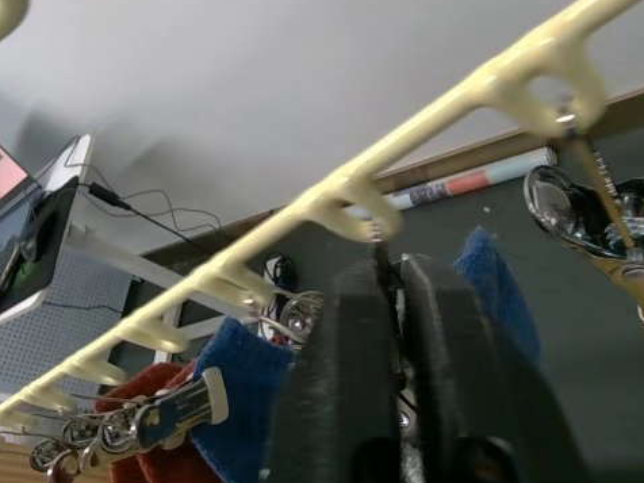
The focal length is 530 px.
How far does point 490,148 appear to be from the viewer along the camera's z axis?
1121mm

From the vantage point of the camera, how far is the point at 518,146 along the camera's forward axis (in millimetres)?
1109

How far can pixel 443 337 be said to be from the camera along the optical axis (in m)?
0.070

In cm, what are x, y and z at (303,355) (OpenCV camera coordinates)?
(-0.2, 1.5, 7.2)

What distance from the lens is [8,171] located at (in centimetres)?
114.6

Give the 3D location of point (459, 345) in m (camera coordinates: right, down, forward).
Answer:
(0.018, 0.013, 0.069)

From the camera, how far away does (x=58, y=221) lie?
1017 mm

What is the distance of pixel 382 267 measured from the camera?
0.297 feet

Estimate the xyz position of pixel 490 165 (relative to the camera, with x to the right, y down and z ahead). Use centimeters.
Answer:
(36.4, -16.4, 112.5)

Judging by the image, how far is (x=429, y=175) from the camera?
121.9 cm

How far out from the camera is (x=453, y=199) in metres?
1.203

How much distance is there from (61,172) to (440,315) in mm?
1179

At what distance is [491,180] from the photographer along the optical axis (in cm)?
112.6
